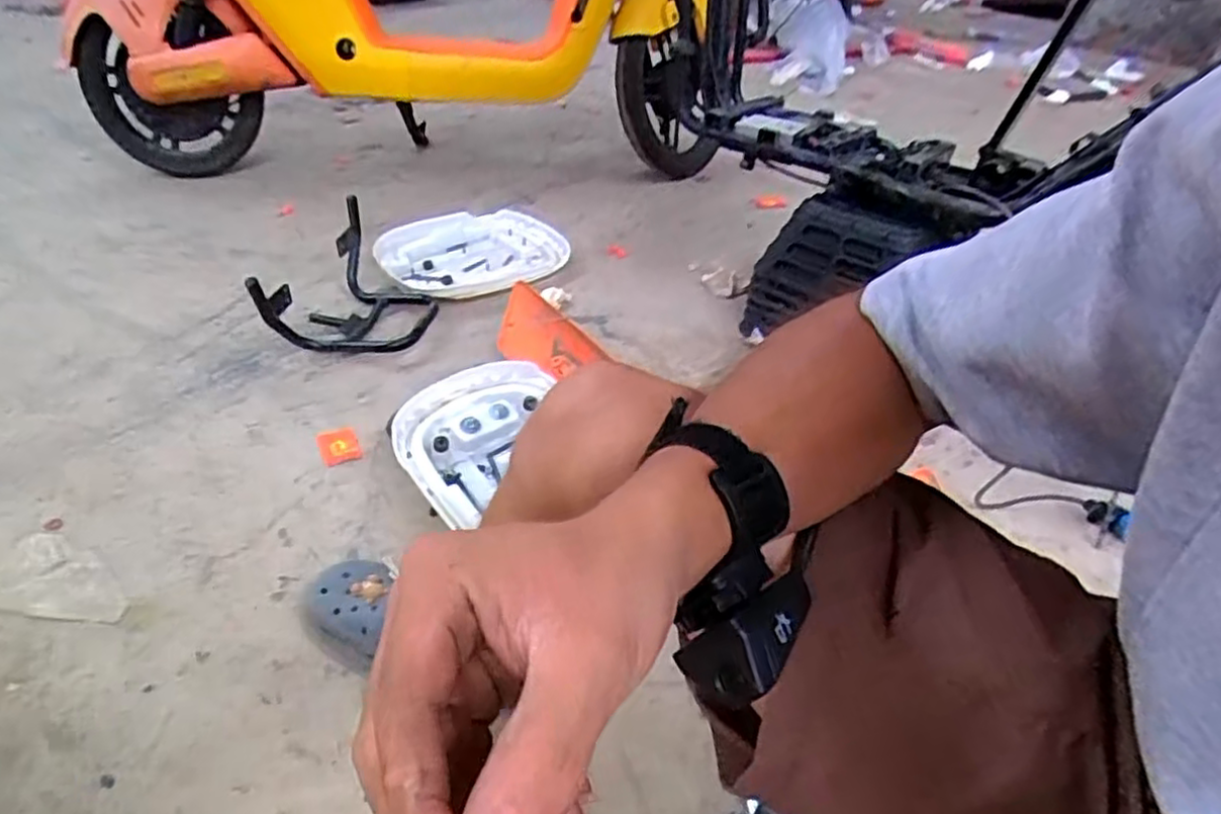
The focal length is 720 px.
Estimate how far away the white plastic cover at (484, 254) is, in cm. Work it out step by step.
Edges: (384, 272), (564, 235)
True size ≈ 35.8 cm
Apparent size = √((564 - 384)² + (272 - 235)²) = 184 px
Depth = focal length · true size / apparent size = 720 · 35.8 / 184 = 140.1 cm
